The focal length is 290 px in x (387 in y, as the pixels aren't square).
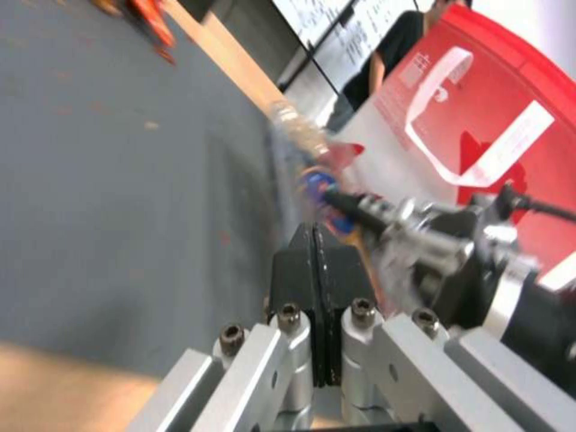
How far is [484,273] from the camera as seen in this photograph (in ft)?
0.63

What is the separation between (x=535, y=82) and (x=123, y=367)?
0.41 meters

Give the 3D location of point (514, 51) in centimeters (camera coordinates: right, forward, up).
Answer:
(25.9, 32.3, 14.1)

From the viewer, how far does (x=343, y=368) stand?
0.09 meters

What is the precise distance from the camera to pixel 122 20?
0.955 ft

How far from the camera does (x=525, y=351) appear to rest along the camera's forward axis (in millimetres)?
182

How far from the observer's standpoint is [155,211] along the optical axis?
19.1 centimetres

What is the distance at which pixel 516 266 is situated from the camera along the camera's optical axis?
19.2 centimetres

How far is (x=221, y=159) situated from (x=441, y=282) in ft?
0.71

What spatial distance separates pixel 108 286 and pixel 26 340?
3.7cm

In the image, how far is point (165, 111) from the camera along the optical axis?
0.27 metres

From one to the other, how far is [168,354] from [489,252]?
0.684 ft

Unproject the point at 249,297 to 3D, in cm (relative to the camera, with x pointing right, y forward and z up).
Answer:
(-2.7, 21.9, -4.4)

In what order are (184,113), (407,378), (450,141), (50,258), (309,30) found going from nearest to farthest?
(407,378) → (50,258) → (184,113) → (450,141) → (309,30)

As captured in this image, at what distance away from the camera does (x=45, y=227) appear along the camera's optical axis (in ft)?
0.44

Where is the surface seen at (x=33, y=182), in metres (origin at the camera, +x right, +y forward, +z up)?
(-0.121, 0.140, 0.013)

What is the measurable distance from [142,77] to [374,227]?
0.749 feet

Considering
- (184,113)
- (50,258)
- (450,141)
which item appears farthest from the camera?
(450,141)

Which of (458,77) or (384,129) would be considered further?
(384,129)

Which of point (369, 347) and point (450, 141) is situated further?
point (450, 141)

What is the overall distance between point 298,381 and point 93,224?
12.8 cm

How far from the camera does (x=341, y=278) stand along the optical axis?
10.2 centimetres

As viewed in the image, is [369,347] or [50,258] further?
[50,258]
